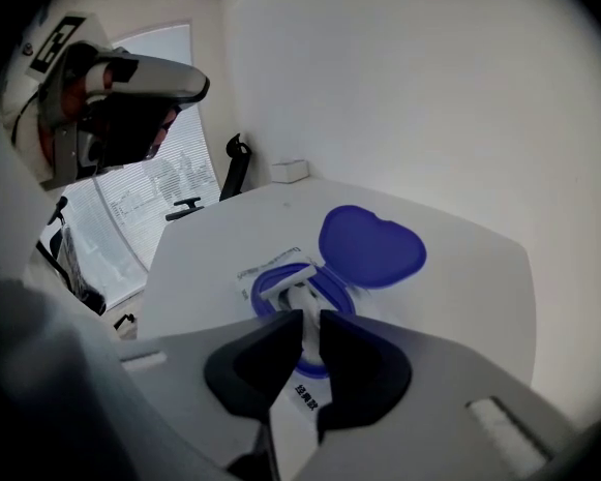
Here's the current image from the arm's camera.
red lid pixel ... Not in this picture
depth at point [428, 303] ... 133mm
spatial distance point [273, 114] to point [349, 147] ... 476mm
